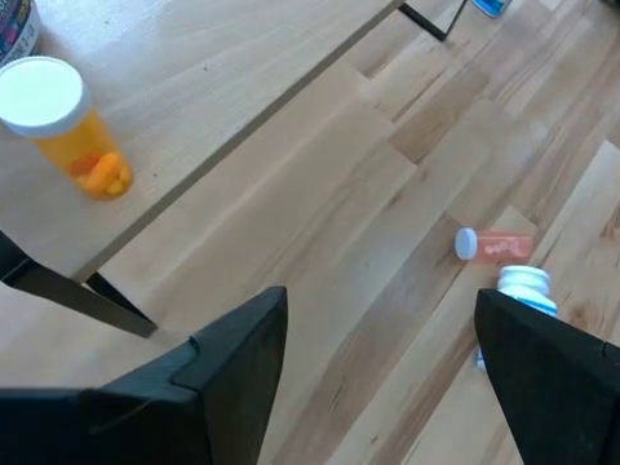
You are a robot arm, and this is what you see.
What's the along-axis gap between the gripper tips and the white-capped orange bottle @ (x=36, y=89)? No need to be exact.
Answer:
40 mm
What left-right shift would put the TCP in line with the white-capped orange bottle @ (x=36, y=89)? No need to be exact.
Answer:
left: 108 mm
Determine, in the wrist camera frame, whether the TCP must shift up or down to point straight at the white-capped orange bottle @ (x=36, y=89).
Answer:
up
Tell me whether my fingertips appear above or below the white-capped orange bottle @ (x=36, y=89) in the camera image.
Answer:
below
